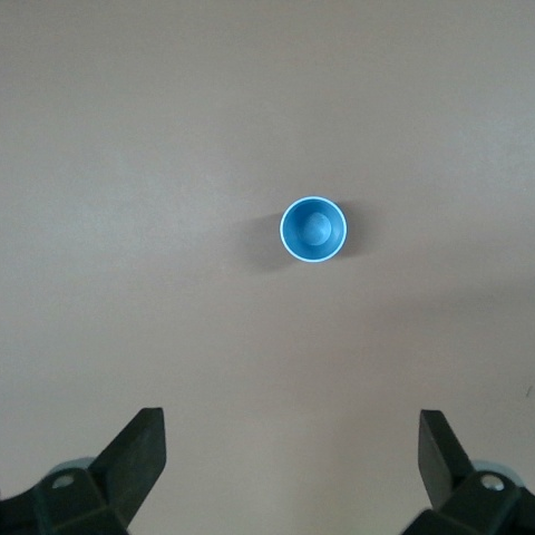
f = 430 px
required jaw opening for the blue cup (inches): 3
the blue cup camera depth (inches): 24
